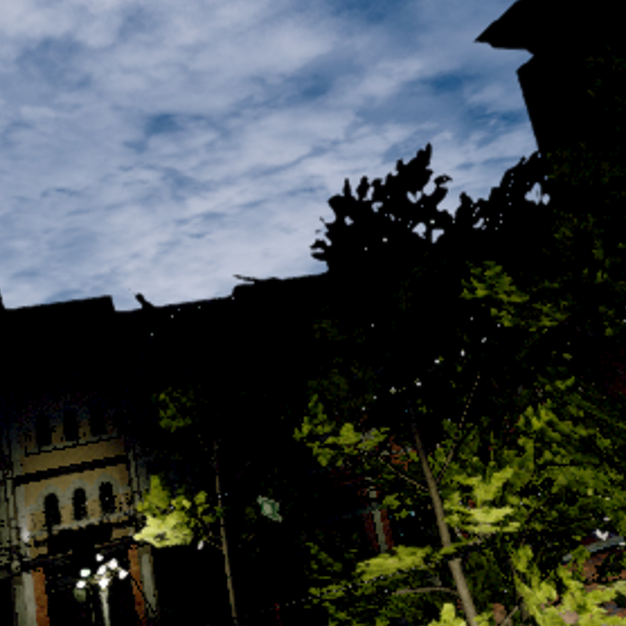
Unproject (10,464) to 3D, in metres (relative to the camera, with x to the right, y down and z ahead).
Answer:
(-10.94, 5.24, 25.83)

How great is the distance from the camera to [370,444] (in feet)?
38.8

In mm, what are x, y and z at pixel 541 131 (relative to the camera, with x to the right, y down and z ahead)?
(4465, -3708, 14397)

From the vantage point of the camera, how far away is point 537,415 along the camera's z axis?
322 inches

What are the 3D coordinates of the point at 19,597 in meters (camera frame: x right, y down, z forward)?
(-10.25, 9.55, 25.52)

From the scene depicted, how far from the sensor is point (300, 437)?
1177cm

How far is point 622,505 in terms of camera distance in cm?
771

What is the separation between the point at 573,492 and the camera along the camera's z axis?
1253cm

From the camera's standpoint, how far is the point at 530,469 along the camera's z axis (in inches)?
494

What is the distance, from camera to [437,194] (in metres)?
12.6

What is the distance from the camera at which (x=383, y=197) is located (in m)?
12.9

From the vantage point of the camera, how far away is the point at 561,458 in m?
8.16

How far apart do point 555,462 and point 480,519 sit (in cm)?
301

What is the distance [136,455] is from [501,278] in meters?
22.0
